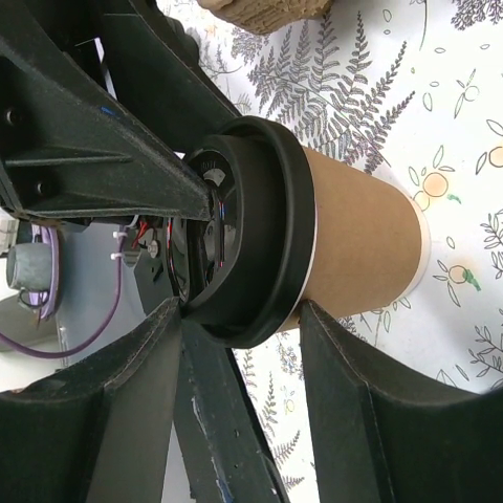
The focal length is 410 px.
The axial distance from the jaws to the brown pulp cup carrier at x=258, y=16 is 6.2 inches.
